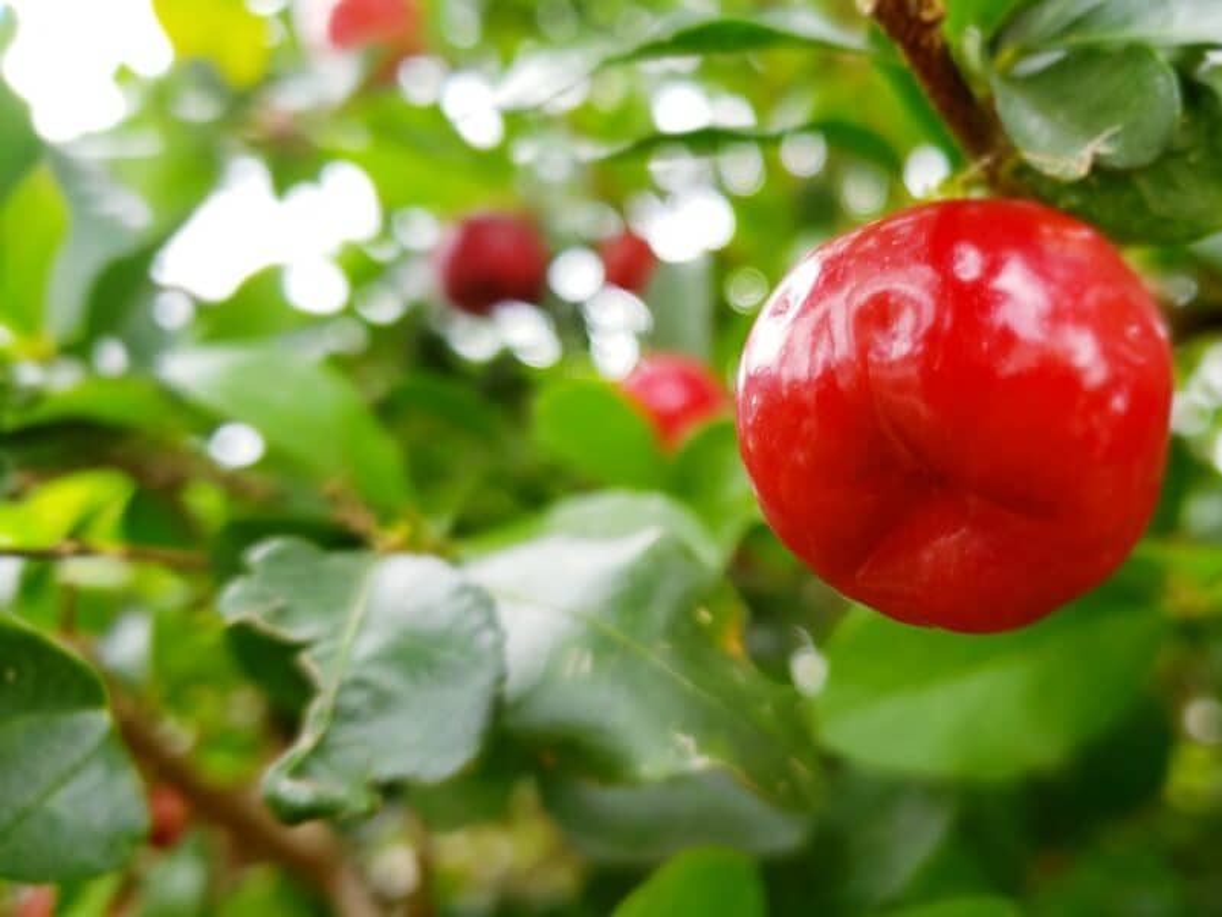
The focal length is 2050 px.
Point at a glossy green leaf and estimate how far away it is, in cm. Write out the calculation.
Position in the image: (637, 659)
Opposite edges: (509, 546), (808, 809)
Size in pixels = sqrt((808 - 509)^2 + (809 - 546)^2) = 398 px
True size: about 2.8 cm
Distance = focal length * true size / size in pixels = 2050 * 2.8 / 398 = 14.4 cm
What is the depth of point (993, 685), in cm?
18.0
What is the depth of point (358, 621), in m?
0.143
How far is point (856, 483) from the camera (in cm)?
12.5
